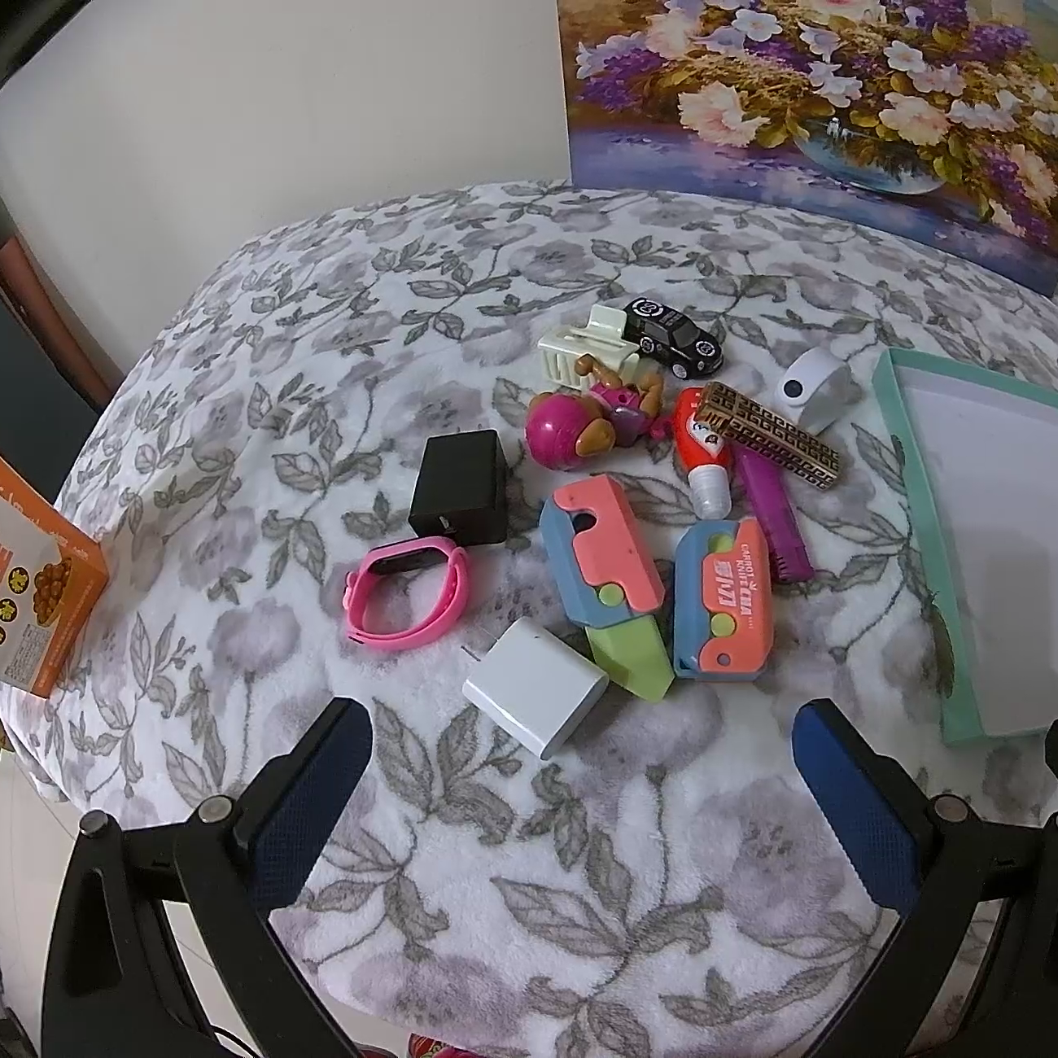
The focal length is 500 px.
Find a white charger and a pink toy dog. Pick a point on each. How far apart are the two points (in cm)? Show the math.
White charger: pixel (535, 697), depth: about 18.4 cm
Pink toy dog: pixel (590, 420), depth: about 23.4 cm
Difference across the image: about 12.1 cm
Depth difference = 23.4 - 18.4 = 5.0 cm
Straight-line distance = sqrt(difference across the image^2 + depth difference^2) = sqrt(12.1^2 + 5.0^2) = 13.1 cm
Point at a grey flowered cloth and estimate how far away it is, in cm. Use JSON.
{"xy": [273, 391], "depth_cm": 31.7}
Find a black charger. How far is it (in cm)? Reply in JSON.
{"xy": [461, 499], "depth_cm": 22.3}
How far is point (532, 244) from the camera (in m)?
0.372
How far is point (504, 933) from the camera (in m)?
0.164
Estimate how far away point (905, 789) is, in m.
0.068
